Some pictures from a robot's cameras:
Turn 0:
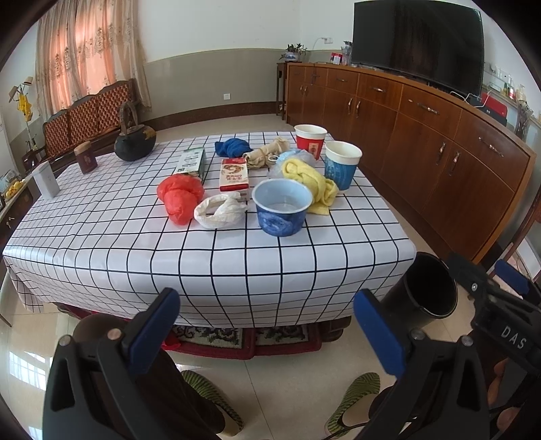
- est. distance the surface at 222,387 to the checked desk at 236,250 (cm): 49.4
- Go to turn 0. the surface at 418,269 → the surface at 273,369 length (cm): 58.1
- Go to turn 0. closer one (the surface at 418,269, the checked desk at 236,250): checked desk at 236,250
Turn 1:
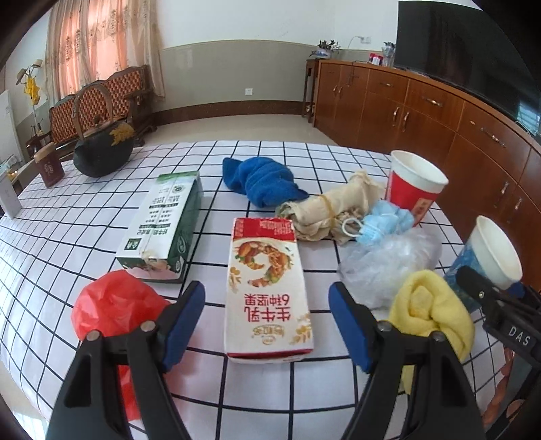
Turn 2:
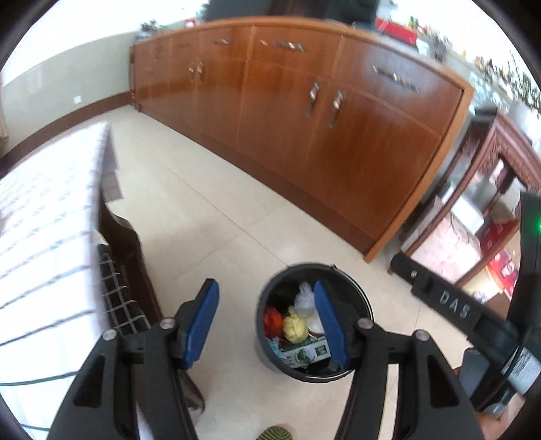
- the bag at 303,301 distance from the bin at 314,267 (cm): 7.9
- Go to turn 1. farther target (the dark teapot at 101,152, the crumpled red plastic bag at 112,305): dark teapot
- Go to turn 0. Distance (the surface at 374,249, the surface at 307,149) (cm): 27.2
